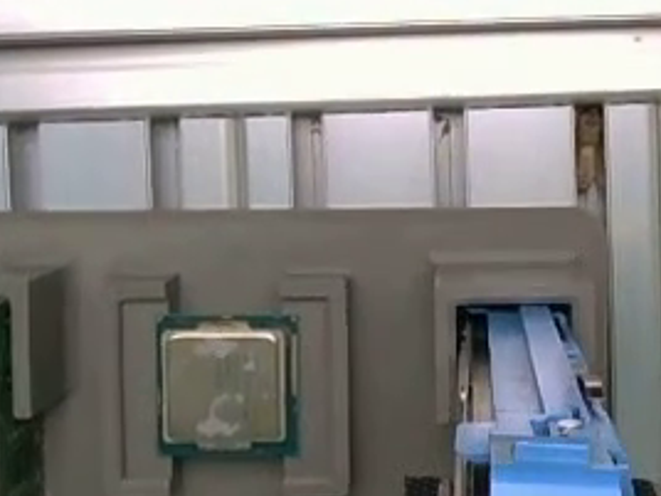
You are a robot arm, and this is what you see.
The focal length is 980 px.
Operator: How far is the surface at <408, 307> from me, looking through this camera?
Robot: 270 millimetres, roughly.
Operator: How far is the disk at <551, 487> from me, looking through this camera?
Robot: 133 millimetres, roughly.
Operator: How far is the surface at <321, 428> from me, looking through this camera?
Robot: 268 millimetres, roughly.
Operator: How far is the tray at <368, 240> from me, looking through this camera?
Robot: 269 millimetres, roughly.
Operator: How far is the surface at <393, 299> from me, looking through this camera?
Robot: 270 millimetres, roughly.
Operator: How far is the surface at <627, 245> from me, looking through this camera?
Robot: 270 millimetres, roughly.
